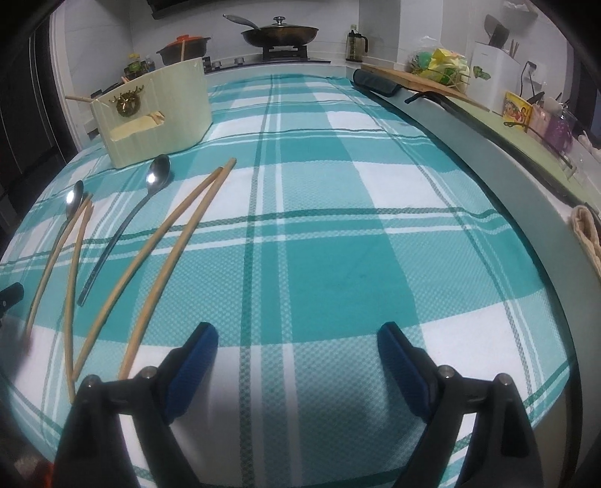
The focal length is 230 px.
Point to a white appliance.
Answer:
(496, 74)

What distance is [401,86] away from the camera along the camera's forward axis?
0.297 meters

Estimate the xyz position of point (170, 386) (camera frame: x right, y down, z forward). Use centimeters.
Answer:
(-4.4, 4.4, 6.3)

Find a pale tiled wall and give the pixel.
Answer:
(383, 26)

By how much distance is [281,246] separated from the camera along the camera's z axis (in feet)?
0.499

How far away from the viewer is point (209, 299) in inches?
5.07

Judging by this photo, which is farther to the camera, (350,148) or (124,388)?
(350,148)

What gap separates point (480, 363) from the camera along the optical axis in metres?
0.093

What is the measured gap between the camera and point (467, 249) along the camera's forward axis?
145 mm

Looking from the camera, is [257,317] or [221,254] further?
[221,254]

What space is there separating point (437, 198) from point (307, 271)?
5.86 inches

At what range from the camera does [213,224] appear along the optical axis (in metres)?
0.168

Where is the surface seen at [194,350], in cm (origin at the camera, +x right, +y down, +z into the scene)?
(-4.3, 3.8, 8.6)

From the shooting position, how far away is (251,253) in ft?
0.490

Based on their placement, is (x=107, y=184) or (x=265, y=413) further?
(x=107, y=184)

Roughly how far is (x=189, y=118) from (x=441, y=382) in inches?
13.60

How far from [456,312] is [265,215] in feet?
0.494

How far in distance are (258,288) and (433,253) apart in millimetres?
122

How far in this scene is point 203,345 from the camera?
94mm
